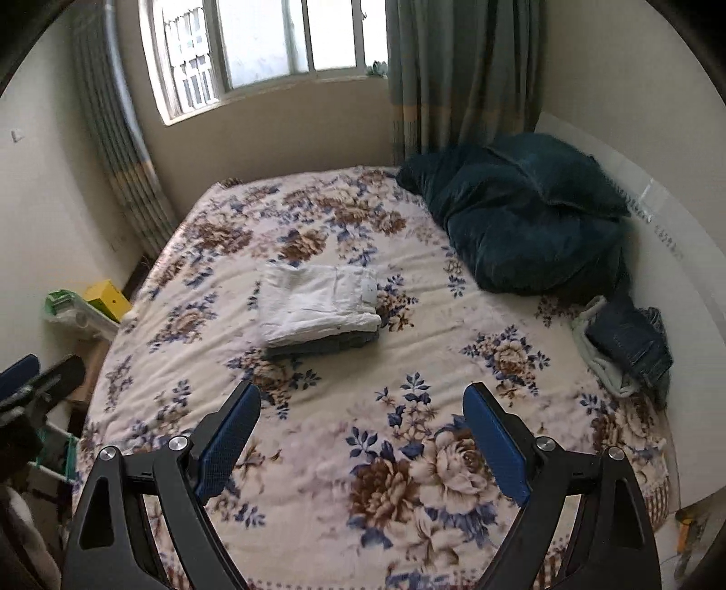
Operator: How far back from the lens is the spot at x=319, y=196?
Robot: Close to 103.0 cm.
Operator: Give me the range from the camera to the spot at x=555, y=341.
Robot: Around 57.1 cm.
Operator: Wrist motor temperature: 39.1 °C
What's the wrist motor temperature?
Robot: 39.1 °C
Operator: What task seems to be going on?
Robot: Folding clothes on a bed
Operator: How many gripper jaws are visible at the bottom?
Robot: There are two gripper jaws.
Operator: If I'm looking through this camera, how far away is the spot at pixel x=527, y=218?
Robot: About 61.3 cm.
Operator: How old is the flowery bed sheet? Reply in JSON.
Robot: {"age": null, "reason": "can't tell from the photo"}
